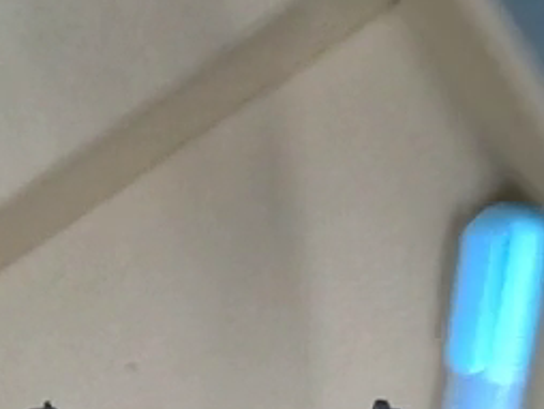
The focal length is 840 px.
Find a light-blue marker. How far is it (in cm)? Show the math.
Position in the image: (504, 260)
Edges: (445, 332), (534, 348)
Span in pixels = sqrt((534 - 445)**2 + (348 - 332)**2) = 90 px
Physical span ~ 2.3 cm
Depth = focal length * physical span / span in pixels = 840 * 2.3 / 90 = 21.5 cm
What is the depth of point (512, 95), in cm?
18.7
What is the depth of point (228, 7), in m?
0.173
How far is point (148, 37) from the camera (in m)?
0.175
